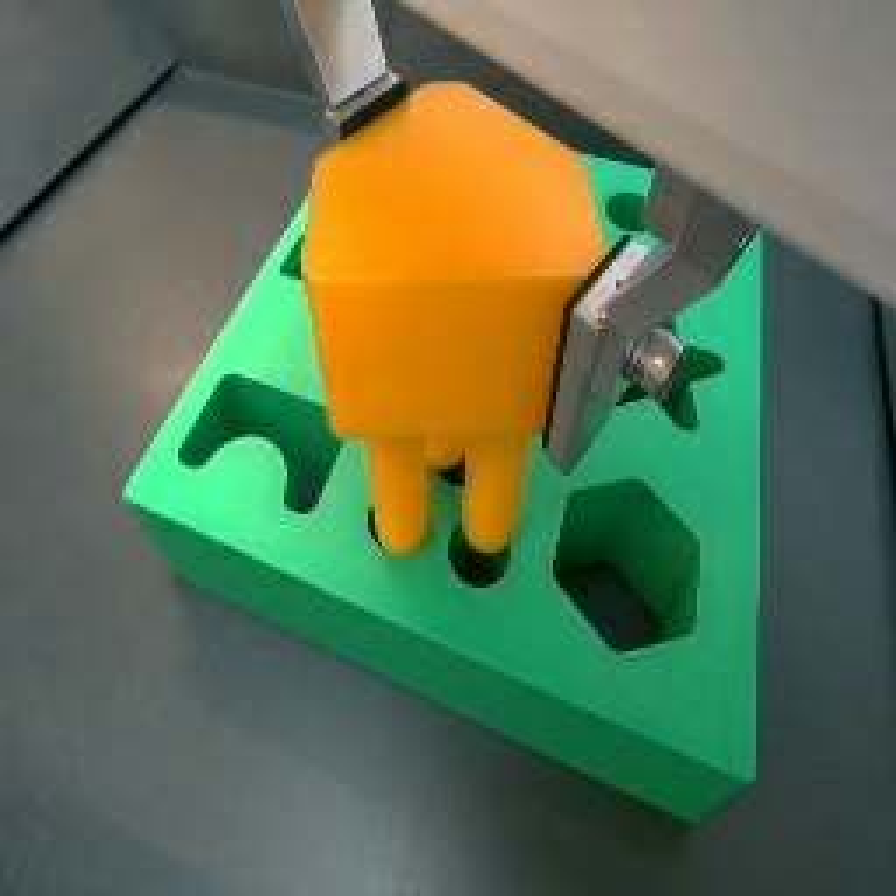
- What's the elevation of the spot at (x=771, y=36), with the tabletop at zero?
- Its height is 19.7 cm.
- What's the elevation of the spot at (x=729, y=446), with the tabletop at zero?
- Its height is 5.0 cm.
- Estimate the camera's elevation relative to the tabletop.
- It's 22.3 cm up.
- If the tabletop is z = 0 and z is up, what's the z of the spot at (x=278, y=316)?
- It's 5.0 cm up.
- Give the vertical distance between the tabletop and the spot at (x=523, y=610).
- Its height is 5.0 cm.
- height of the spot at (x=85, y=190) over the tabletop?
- Its height is 0.0 cm.
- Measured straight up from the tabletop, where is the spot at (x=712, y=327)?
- It's 5.0 cm up.
